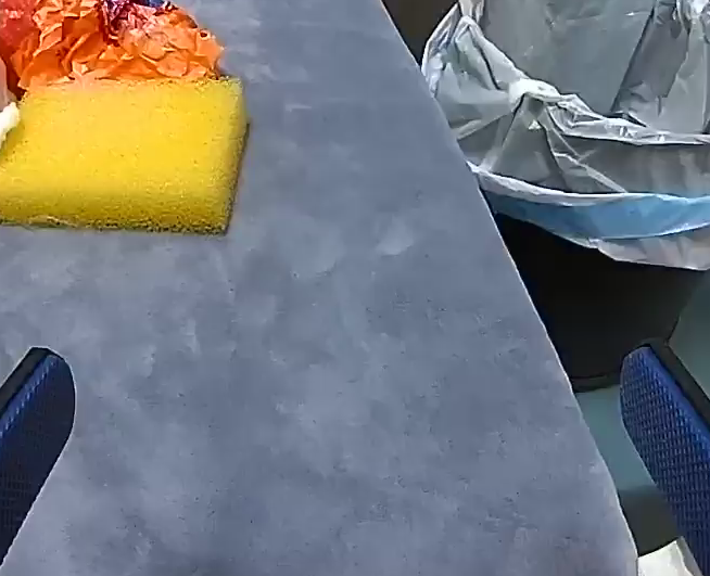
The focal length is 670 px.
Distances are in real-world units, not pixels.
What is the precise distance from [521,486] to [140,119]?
227 mm

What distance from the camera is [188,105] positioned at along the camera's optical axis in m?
0.30

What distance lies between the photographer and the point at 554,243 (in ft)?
1.44

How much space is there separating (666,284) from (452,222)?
0.27 meters

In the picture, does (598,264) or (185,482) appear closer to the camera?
(185,482)

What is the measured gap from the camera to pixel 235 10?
406 millimetres

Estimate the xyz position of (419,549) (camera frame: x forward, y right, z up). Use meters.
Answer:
(0.210, 0.021, -0.087)

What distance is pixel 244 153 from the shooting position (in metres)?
0.32

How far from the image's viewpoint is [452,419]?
0.783 ft

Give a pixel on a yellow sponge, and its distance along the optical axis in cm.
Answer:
(116, 156), 28.3 cm

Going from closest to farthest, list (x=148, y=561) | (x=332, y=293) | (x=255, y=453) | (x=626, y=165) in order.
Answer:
1. (x=148, y=561)
2. (x=255, y=453)
3. (x=332, y=293)
4. (x=626, y=165)

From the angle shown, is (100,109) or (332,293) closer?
(332,293)

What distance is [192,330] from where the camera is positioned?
0.860 feet

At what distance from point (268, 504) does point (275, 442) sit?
24mm

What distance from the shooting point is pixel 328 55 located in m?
0.37

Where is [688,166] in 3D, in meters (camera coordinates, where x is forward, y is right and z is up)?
(0.335, 0.185, 0.061)

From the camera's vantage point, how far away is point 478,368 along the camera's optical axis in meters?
0.25
